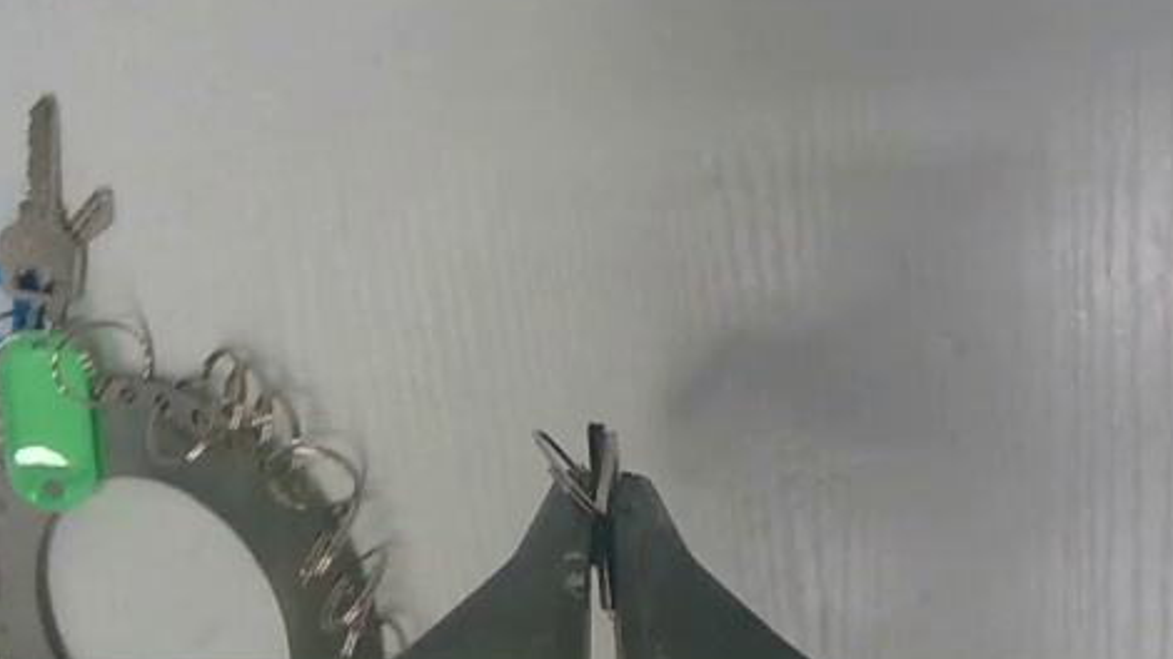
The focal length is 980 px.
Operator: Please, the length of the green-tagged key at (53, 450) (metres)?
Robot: 0.047 metres
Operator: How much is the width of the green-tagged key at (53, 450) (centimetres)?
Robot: 2.3 centimetres
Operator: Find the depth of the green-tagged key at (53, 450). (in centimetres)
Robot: 25.1 centimetres
